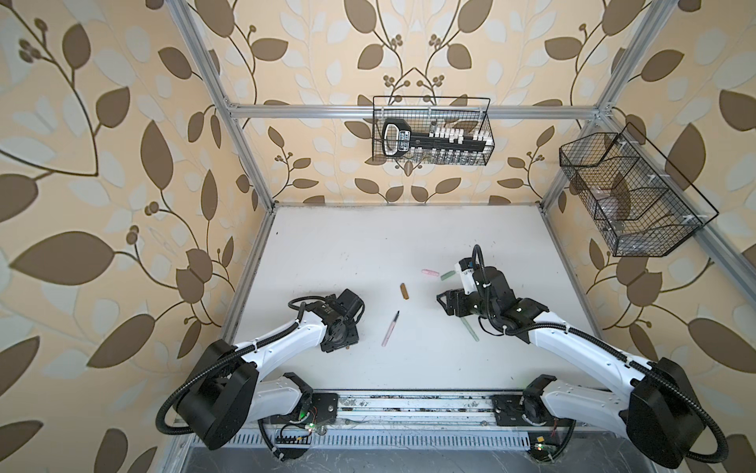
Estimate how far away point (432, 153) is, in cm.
87.5
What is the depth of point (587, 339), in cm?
49.6
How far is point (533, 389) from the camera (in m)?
0.676
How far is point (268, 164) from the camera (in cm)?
111.5
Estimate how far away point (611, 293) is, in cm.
89.4
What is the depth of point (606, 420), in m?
0.501
